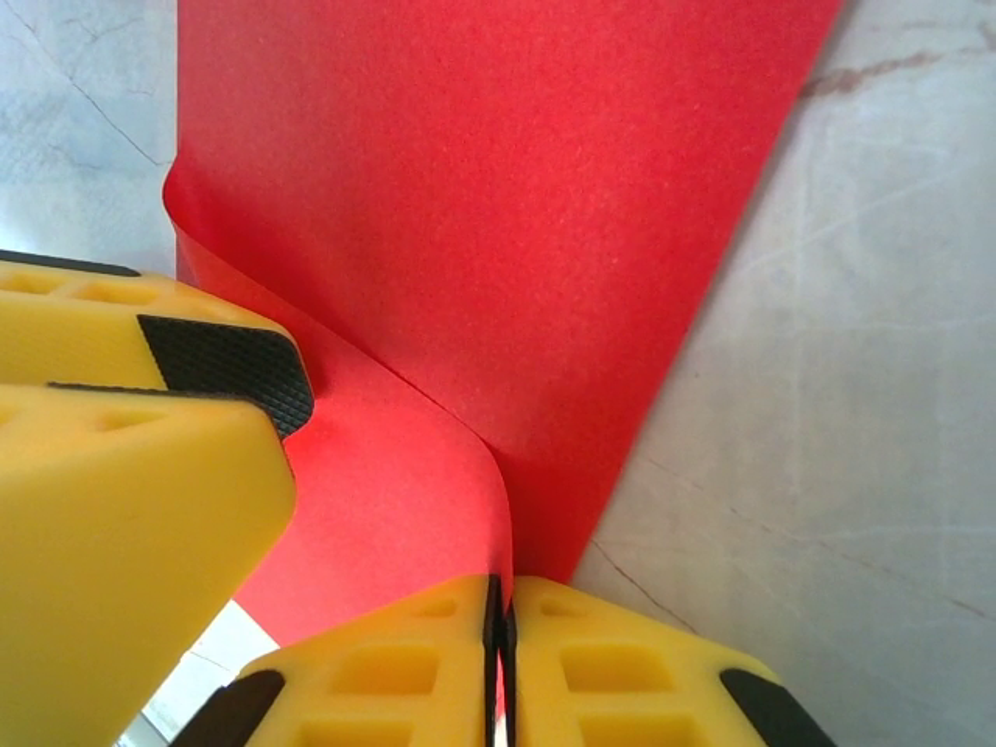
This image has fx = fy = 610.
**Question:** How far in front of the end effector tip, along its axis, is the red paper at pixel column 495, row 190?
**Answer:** Estimated 0.7 cm.

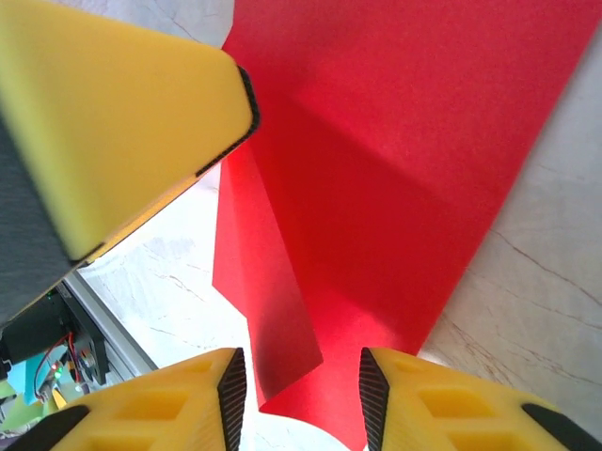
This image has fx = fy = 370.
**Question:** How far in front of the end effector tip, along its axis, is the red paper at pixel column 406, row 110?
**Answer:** Estimated 1.9 cm.

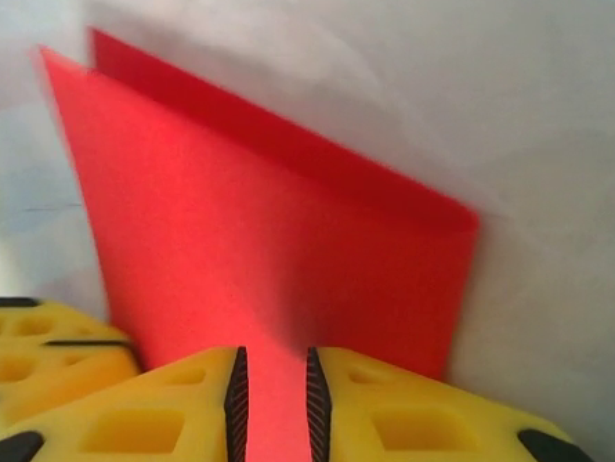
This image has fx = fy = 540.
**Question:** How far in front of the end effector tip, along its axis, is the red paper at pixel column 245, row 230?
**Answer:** Estimated 1.4 cm.

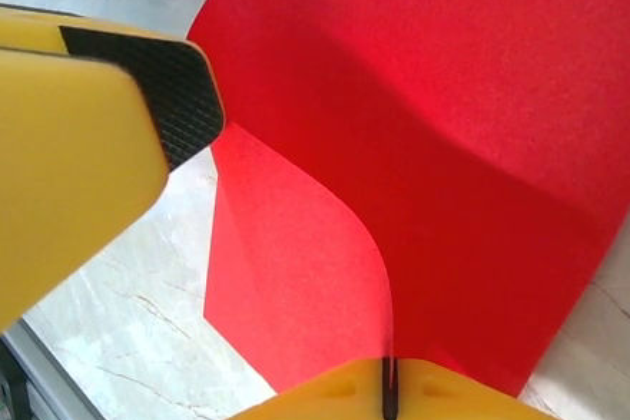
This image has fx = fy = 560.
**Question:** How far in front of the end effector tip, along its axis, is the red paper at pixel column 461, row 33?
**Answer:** Estimated 2.5 cm.

